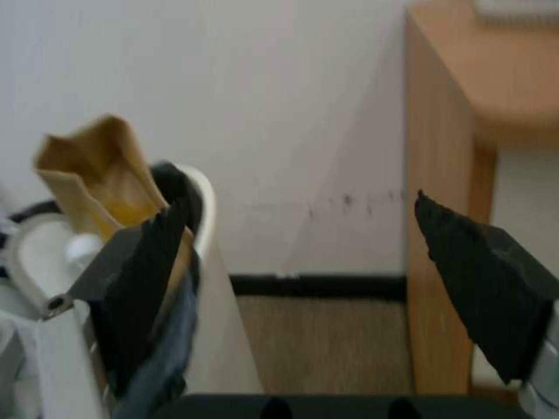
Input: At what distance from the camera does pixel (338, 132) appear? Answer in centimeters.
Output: Approx. 53.8 centimeters.
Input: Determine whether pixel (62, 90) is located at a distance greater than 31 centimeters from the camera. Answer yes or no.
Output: Yes.
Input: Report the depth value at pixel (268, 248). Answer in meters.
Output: Approx. 0.688 meters.
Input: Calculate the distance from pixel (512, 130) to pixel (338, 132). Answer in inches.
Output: Approx. 15.6 inches.
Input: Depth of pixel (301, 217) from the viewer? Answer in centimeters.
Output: Approx. 63.5 centimeters.
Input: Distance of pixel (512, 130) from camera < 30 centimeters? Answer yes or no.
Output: Yes.
